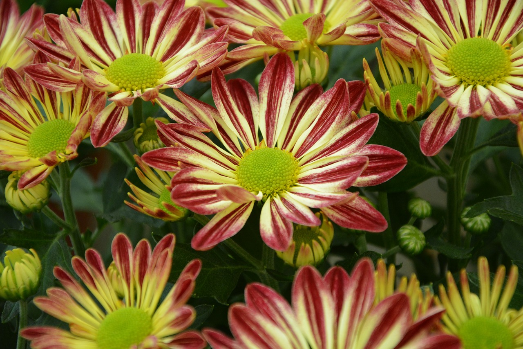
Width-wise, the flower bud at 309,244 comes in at 1.5 centimetres.
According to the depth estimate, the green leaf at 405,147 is 21.8 centimetres from the camera.
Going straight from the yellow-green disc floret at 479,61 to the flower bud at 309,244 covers 6.2 centimetres.
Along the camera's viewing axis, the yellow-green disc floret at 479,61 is 20.8 centimetres out.
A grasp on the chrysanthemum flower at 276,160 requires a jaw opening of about 6.2 centimetres.
